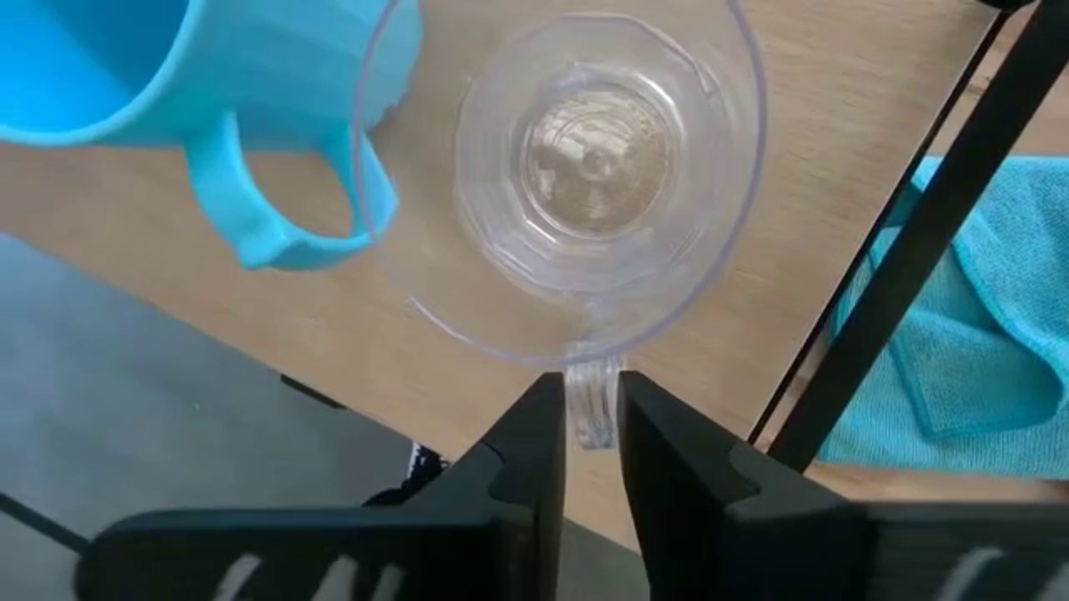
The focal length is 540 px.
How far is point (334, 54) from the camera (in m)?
0.13
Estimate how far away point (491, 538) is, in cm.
3.5
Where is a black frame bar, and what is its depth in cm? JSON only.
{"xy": [904, 286], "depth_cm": 12.6}
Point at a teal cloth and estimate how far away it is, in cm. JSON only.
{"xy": [967, 334], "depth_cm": 26.7}
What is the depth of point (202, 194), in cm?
11.0
